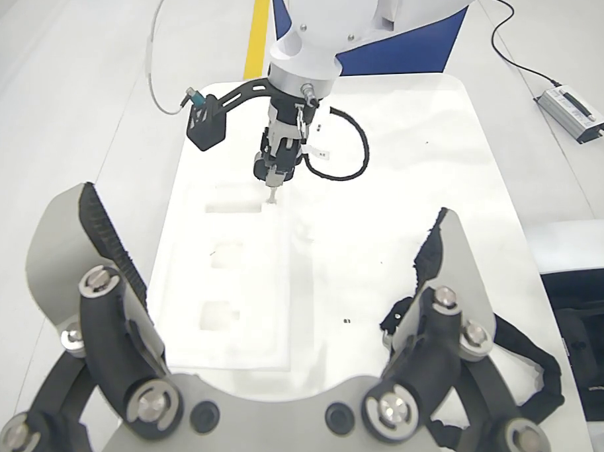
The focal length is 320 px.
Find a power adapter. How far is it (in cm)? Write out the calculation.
Position in the image: (562, 103)
Endpoints: (548, 89), (598, 136)
Size in pixels = √((598 - 548)² + (136 - 89)²) = 69 px
True size ≈ 28.3 cm
Distance from the camera = focal length · true size / size in pixels = 320 · 28.3 / 69 = 131.2 cm
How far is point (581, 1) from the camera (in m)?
1.783
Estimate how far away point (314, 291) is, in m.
0.476
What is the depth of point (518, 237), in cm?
48.6
